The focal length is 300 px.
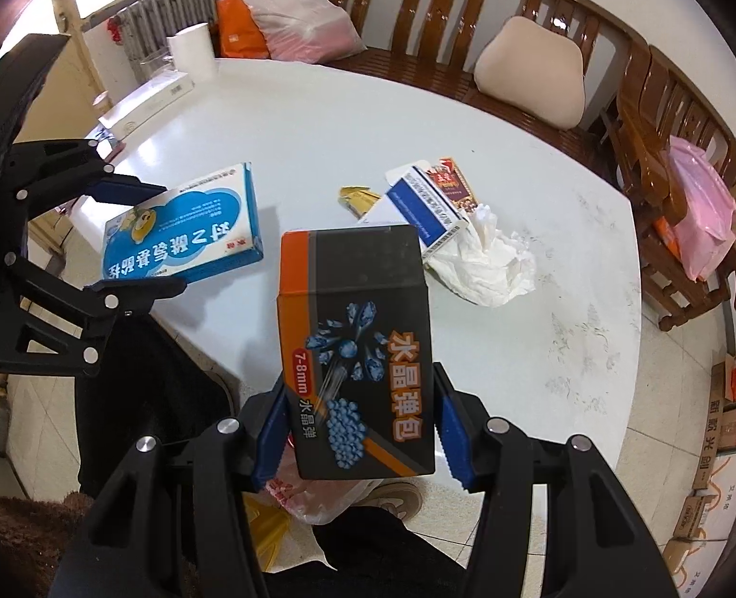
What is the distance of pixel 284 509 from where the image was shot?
571 millimetres

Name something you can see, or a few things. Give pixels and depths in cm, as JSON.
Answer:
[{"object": "dark orange-edged box", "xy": [356, 359], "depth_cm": 9.1}]

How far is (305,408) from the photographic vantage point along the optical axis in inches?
3.60

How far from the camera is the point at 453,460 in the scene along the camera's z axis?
76 mm

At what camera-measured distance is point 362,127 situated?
1.079ft

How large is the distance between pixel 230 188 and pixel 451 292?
18.7 centimetres

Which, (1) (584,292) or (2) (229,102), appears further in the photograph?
(2) (229,102)

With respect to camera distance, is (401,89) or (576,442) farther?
(401,89)

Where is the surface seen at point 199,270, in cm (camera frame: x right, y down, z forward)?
(-8.7, -1.4, 13.4)

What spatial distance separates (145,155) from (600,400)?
0.650 m

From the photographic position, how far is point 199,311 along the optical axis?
22.9 centimetres

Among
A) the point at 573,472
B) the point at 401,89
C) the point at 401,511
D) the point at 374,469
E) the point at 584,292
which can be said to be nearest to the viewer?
the point at 573,472

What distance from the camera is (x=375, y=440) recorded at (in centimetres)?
9.0

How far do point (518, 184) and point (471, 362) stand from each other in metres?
0.230

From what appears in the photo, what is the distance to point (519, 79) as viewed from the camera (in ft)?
2.237

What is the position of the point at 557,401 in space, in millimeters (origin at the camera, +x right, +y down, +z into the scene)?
(167, 90, 210)

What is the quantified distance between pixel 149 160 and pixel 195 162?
100mm

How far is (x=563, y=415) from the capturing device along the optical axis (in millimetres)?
204
